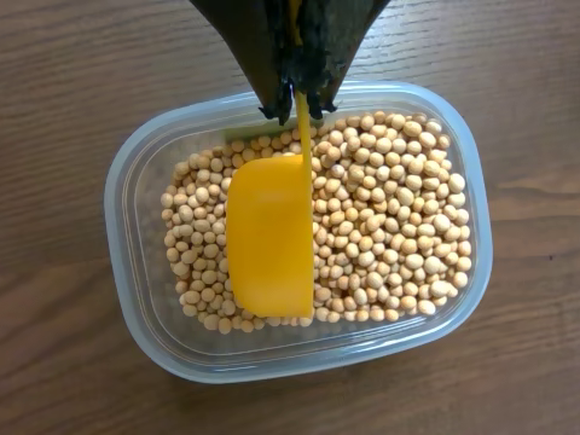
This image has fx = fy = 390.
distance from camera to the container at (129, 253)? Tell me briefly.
0.161 m from the camera.
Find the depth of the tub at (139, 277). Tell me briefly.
The camera is 0.164 m from the tub at (139, 277).
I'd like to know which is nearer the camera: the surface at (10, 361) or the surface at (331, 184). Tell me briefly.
The surface at (331, 184), it seems.
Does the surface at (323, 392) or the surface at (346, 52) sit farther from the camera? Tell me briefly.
The surface at (323, 392) is deeper.
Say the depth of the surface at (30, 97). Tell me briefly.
Maybe 0.228 m.
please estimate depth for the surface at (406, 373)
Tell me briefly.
The surface at (406, 373) sits about 0.241 m away.
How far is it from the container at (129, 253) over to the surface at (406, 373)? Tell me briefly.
Best guess: 0.180 m.
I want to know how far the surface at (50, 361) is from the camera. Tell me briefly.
The depth is 0.230 m.
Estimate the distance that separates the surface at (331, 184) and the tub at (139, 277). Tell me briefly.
Approximately 0.091 m.
